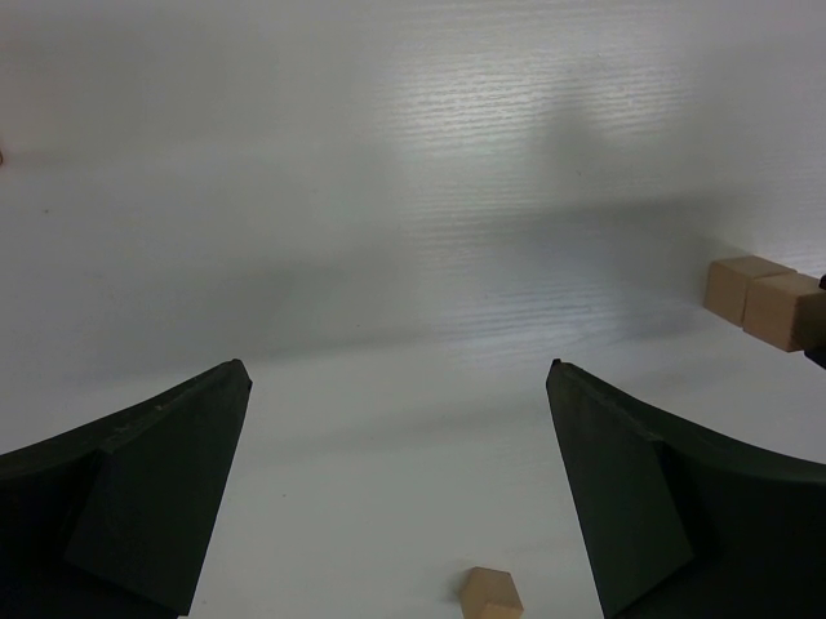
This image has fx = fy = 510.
The Euclidean distance from the gripper fingertips to the plain cube at x=784, y=303 is 20.9 cm.
The left/right displacement of the small cube at x=488, y=596 relative to the tool tip is 5.4 cm right.
